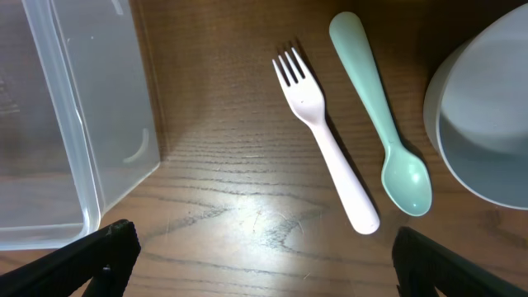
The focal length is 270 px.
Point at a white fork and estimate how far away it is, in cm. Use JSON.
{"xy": [303, 94], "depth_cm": 20.0}
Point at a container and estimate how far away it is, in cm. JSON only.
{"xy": [475, 104], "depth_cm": 19.0}
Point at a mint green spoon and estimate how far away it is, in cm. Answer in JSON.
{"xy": [406, 181], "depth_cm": 20.3}
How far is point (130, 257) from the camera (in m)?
0.093
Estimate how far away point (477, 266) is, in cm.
6.6
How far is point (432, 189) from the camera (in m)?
0.212
